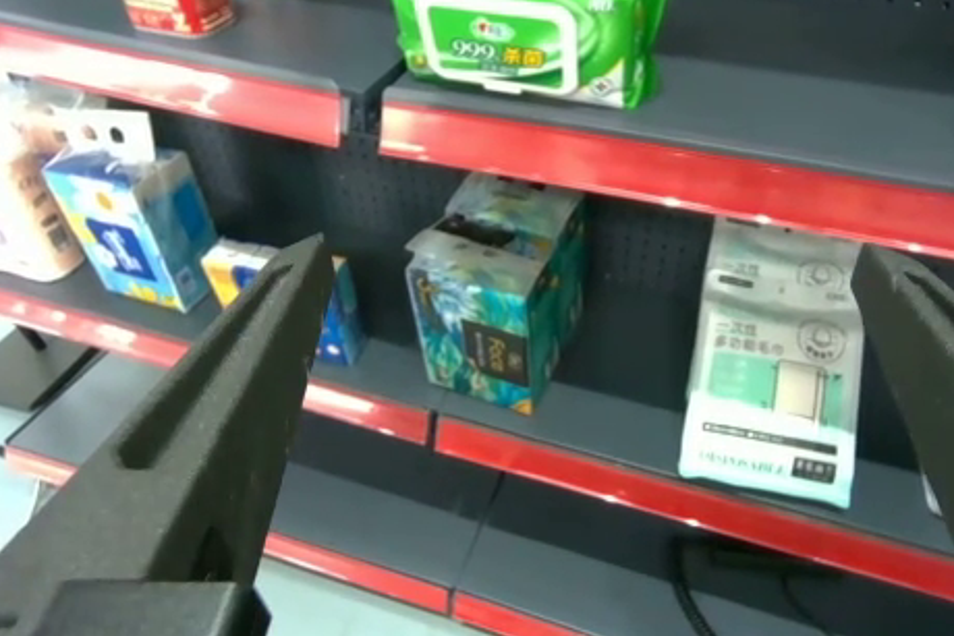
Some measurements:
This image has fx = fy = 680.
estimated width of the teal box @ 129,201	16.4 cm
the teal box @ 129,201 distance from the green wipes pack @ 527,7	56.0 cm
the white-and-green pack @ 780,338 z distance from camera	73.1 cm
